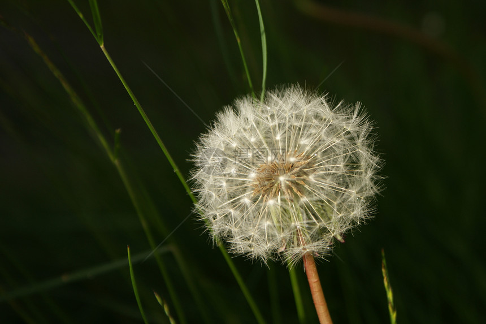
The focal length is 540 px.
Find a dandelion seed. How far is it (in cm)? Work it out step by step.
Location: (285, 173)
Endpoints: (197, 204), (372, 146)
Size in the image = sqrt((372 - 197)^2 + (204 - 146)^2) = 184 px
True size ≈ 4.6 cm
Distance from the camera = focal length * true size / size in the image = 540 * 4.6 / 184 = 13.5 cm
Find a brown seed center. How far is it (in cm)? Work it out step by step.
Location: (282, 178)
Endpoints: (253, 189), (311, 167)
Size in the image = sqrt((311 - 253)^2 + (189 - 167)^2) = 62 px
True size ≈ 1.5 cm
Distance from the camera = focal length * true size / size in the image = 540 * 1.5 / 62 = 13.1 cm
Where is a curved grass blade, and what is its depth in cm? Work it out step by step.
Location: (388, 289)
Endpoints: (381, 249), (394, 323)
Size in the image = sqrt((394 - 381)^2 + (323 - 249)^2) = 75 px
True size ≈ 1.6 cm
Distance from the camera = focal length * true size / size in the image = 540 * 1.6 / 75 = 11.5 cm
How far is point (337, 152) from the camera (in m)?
0.136
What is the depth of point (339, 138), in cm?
13.7
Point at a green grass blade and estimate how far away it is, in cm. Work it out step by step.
Location: (150, 125)
Endpoints: (102, 44), (195, 202)
Size in the image = sqrt((195 - 102)^2 + (202 - 44)^2) = 183 px
True size ≈ 3.9 cm
Distance from the camera = focal length * true size / size in the image = 540 * 3.9 / 183 = 11.5 cm
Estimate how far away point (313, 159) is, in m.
0.135
